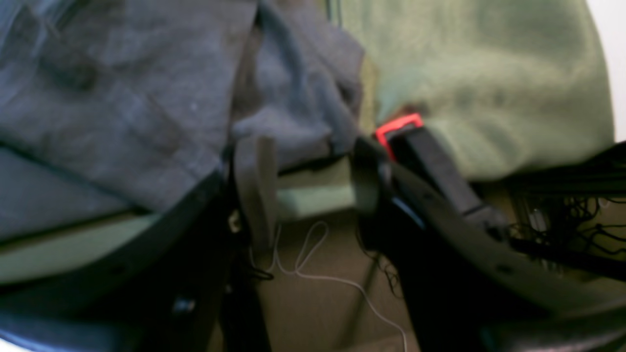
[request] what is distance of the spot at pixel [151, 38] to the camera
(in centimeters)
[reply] 14.7 cm
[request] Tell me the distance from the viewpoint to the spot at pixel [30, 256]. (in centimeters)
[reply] 15.7 cm
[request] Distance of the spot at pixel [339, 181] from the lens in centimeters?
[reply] 16.4 cm
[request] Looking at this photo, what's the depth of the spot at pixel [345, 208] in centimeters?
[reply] 16.5 cm
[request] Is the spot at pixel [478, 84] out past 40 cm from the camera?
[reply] no
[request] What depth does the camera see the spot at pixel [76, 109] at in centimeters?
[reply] 14.6 cm
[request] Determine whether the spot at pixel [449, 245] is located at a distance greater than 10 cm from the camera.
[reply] no
